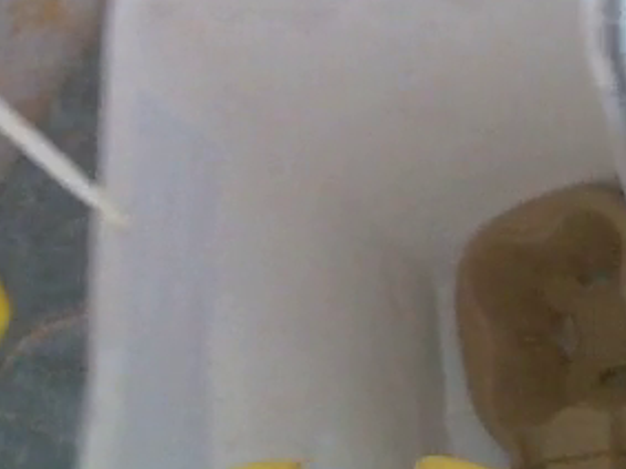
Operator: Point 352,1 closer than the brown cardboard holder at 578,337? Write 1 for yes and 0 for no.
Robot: 1
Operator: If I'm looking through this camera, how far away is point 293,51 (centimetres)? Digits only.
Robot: 25.0
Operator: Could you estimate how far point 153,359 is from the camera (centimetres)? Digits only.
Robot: 19.9
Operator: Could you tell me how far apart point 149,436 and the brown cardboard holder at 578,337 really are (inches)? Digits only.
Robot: 10.0
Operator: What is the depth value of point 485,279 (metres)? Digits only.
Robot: 0.389
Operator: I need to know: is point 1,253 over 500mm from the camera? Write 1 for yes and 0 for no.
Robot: 1
